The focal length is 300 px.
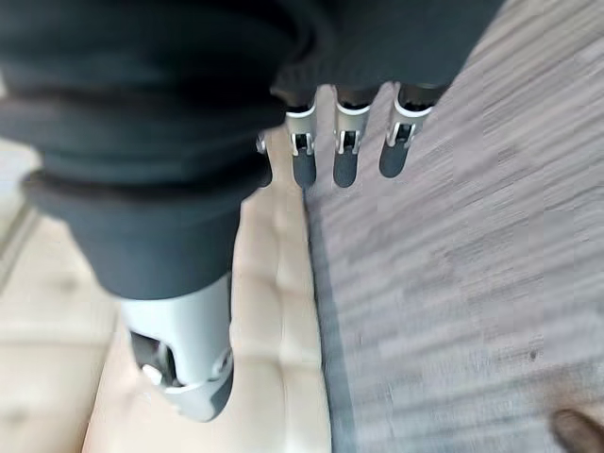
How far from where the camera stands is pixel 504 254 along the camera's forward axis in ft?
2.09

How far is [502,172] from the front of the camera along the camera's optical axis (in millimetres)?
710

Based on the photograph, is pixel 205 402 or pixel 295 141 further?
pixel 295 141

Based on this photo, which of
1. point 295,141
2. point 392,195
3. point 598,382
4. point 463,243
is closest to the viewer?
point 295,141

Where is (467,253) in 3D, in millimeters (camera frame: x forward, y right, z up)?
(686, 409, -29)

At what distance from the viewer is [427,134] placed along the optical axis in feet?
2.95

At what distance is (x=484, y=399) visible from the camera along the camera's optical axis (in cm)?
56.1

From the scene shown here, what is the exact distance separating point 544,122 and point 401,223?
38.6 cm

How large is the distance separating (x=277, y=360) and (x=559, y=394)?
1.680 ft

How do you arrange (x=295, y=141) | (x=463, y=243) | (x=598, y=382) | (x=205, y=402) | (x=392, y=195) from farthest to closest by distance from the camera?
1. (x=392, y=195)
2. (x=463, y=243)
3. (x=598, y=382)
4. (x=295, y=141)
5. (x=205, y=402)

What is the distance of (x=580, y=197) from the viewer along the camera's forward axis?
58.7cm

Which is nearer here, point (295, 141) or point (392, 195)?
point (295, 141)

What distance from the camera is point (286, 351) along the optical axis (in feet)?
2.36

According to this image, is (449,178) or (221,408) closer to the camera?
(221,408)

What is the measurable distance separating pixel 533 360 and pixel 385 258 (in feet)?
1.22

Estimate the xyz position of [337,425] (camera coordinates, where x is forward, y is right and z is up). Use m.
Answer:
(0.717, 0.116, -0.441)

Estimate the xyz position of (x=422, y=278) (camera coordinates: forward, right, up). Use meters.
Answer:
(0.729, 0.325, -0.093)

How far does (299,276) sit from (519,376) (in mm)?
557

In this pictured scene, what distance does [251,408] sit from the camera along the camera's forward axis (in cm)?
55.9

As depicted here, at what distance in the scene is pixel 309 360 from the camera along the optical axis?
30.12 inches

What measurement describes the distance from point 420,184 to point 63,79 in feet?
2.99

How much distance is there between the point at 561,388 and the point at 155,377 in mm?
688

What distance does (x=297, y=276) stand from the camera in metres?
0.91
